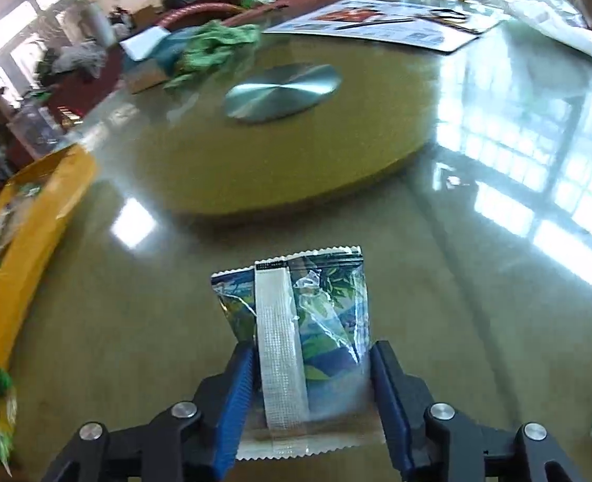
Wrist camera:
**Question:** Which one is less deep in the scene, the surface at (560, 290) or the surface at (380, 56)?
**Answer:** The surface at (560, 290)

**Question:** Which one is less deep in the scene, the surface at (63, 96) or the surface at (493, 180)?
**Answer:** The surface at (493, 180)

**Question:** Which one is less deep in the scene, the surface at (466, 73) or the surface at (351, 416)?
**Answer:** The surface at (351, 416)

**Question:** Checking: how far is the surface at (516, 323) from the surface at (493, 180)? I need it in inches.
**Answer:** 4.0 inches

